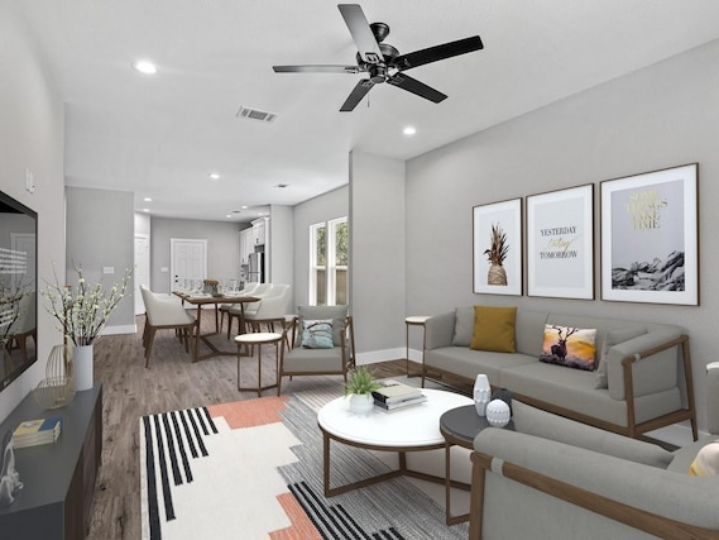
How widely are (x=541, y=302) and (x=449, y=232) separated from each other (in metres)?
1.46

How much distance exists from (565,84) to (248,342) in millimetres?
3706

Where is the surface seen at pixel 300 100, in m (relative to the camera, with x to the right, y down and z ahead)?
(-0.54, -1.55, 3.82)

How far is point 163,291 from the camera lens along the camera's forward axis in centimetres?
1200

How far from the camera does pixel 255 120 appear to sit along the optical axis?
14.2ft

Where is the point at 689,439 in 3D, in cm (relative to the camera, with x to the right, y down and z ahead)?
(236, 121, 293)

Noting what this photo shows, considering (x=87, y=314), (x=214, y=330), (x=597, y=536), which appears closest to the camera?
(x=597, y=536)

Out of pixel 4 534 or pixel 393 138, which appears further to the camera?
pixel 393 138

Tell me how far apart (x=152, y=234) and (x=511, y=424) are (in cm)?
1183

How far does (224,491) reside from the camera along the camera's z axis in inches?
94.1

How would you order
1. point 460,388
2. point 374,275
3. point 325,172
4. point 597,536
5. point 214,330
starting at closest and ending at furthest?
point 597,536 < point 460,388 < point 374,275 < point 325,172 < point 214,330

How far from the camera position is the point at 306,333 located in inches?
171

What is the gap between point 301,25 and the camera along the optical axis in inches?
104

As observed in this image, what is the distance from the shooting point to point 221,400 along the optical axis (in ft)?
13.2

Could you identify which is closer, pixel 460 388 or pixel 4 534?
pixel 4 534

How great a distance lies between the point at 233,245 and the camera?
42.4 ft

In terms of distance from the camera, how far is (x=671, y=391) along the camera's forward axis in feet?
9.23

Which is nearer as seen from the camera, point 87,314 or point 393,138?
point 87,314

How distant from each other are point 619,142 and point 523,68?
0.99 metres

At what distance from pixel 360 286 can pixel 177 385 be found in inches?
94.0

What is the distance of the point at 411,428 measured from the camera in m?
2.33

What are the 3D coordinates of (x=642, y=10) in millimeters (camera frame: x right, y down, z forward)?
(1706, -1560, 2471)

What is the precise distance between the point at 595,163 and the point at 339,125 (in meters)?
2.51
